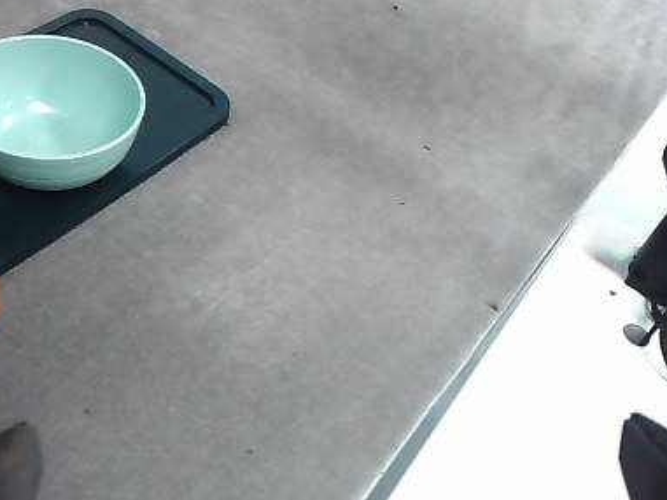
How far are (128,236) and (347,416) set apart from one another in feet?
0.618

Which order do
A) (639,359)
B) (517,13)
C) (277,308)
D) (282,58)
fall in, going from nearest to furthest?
(277,308)
(639,359)
(282,58)
(517,13)

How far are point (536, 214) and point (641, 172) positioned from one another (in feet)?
0.452

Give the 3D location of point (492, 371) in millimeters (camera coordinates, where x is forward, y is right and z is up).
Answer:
(526, 105, -81)

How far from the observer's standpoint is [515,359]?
537 millimetres

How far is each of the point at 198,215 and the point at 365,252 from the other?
0.394 ft

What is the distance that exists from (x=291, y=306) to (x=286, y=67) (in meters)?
0.256

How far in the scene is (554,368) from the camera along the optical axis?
0.540 metres

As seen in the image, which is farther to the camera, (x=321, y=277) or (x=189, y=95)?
(x=189, y=95)

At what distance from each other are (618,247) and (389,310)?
0.704 ft

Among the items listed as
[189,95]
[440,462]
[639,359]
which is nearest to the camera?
[440,462]

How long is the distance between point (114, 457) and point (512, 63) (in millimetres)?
536

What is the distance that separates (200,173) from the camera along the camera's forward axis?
580 mm

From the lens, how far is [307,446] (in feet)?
1.505

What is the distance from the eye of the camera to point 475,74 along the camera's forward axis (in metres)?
0.745

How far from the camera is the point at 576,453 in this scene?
500 millimetres

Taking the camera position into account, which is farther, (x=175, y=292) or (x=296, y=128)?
(x=296, y=128)

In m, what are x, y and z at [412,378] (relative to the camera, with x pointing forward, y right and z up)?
(0.506, 0.050, -0.082)

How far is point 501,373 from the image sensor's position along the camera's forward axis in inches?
20.78

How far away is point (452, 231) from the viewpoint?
601 millimetres

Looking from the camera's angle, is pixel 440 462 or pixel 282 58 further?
pixel 282 58

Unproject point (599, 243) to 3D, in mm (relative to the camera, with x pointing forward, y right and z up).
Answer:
(628, 210, 5)

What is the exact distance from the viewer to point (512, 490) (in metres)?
0.475
